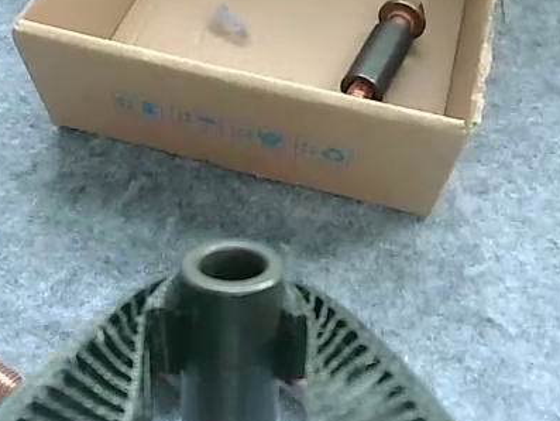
> If you stretched a string from the surface at (543, 24) straight to the surface at (7, 353), how long would it be?
0.256 m.
> Where along the depth axis is the surface at (150, 279), counting from the camera?
0.220 m.
> How far back from the lens is the surface at (7, 353)?
0.207 m.
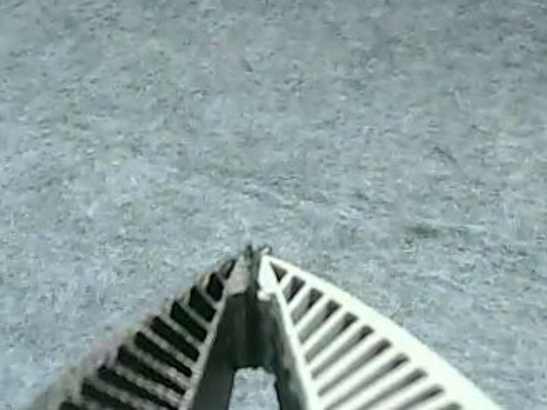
> If you stretched a string from the surface at (277, 274) straight to the surface at (481, 320), how long would it be?
0.116 m.
> Where along the depth axis is the surface at (481, 320), counting from the camera?
0.224 m.
> How far back from the lens is the surface at (257, 149)?
0.269 m.
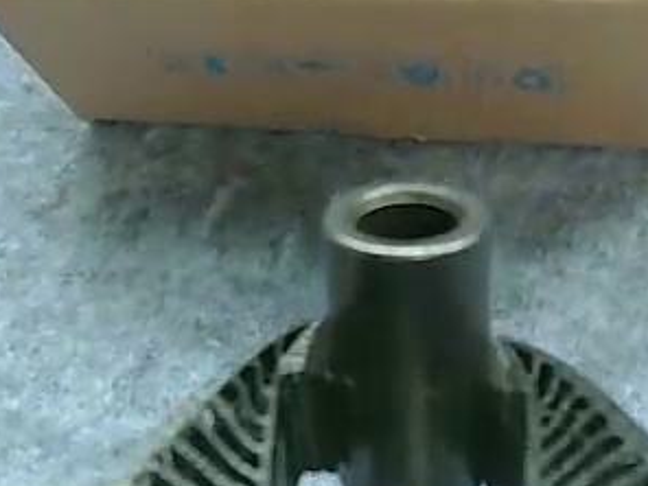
> If you stretched a string from the surface at (307, 68) straight to the surface at (473, 174), how long would it be?
0.043 m.
> Where along the depth axis is the surface at (307, 68), counting from the camera?
0.204 m.
> How far back from the lens is the surface at (581, 261)?
0.197 m.
